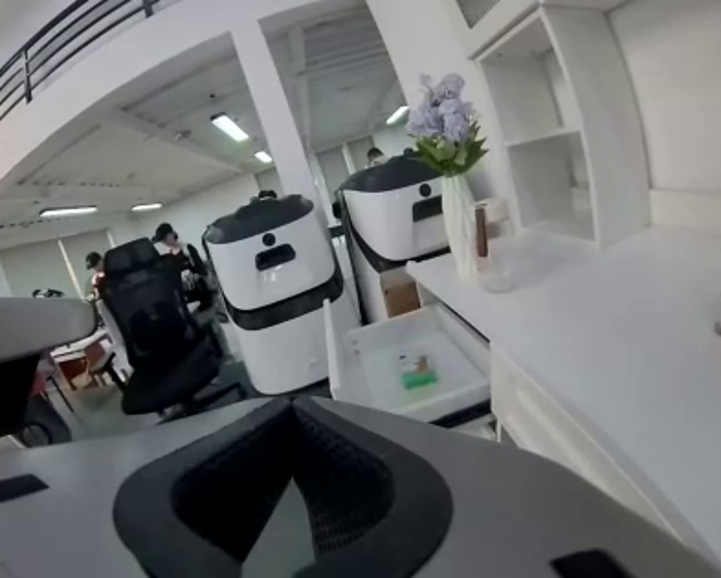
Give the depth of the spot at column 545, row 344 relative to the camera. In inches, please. Around 13.7 in
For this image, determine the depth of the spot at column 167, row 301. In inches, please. Around 53.8 in
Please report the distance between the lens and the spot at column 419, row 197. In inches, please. Around 43.1 in
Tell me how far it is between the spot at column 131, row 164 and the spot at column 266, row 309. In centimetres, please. Around 387.5 cm
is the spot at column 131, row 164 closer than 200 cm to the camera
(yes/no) No
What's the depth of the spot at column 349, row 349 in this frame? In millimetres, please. Around 785 mm
